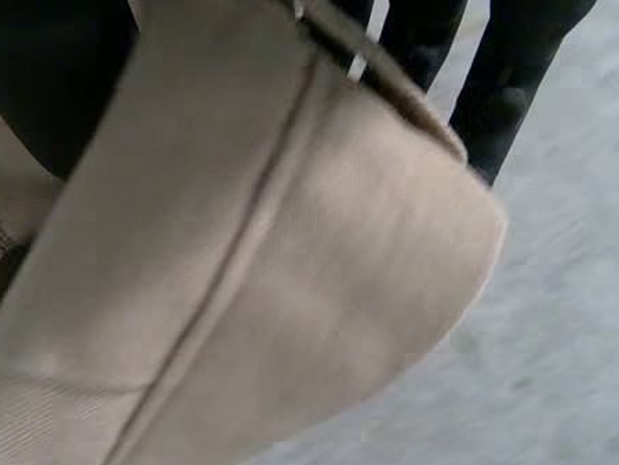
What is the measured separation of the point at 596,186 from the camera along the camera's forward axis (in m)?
0.531

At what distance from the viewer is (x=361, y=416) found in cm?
51.4

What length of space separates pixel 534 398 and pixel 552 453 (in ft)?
0.181

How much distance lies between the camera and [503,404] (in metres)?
0.522

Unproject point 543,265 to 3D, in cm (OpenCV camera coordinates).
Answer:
(22.0, 3.1, 52.7)

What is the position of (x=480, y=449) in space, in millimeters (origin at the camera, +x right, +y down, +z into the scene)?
(160, 204, 520)

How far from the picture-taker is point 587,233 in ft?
1.739

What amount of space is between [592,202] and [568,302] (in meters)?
0.098

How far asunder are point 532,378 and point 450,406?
8.2cm

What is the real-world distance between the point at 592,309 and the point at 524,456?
0.498 feet

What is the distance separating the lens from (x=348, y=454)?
0.509 meters

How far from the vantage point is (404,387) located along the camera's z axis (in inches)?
20.28

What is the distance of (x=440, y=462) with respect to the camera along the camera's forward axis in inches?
20.32

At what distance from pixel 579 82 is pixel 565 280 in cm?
18.8

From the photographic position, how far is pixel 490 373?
0.521 m

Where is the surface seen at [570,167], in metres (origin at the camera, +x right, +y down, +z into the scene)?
(0.245, -0.061, 0.530)

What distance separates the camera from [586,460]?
0.527 metres
